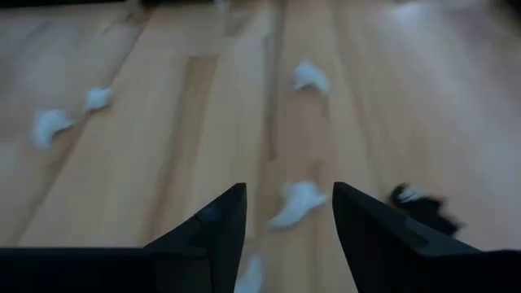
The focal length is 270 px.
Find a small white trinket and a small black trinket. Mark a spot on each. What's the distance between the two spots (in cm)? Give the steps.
Small white trinket: at (298, 202), depth ≈ 15.7 cm
Small black trinket: at (417, 203), depth ≈ 14.3 cm
Gap in the image plane ≈ 6.3 cm
Depth gap = 15.7 - 14.3 = 1.4 cm
Total distance = sqrt(gap in the image plane^2 + depth gap^2) = sqrt(6.3^2 + 1.4^2) = 6.5 cm
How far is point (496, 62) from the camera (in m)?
0.227
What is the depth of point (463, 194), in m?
0.154
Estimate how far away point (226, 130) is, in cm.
19.6
